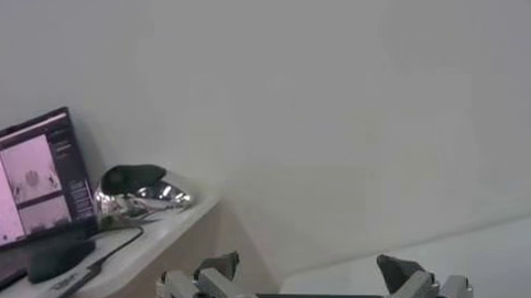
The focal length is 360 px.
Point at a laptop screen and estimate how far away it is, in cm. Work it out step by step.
Position in the image: (19, 183)
Endpoints: (0, 131), (33, 234)
Apparent size = sqrt((33 - 0)^2 + (234 - 131)^2) = 108 px
Actual size: about 23.1 cm
Depth = focal length * actual size / apparent size = 360 * 23.1 / 108 = 77.0 cm
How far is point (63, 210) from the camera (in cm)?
75.3
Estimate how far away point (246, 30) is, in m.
0.650
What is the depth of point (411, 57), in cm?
61.5
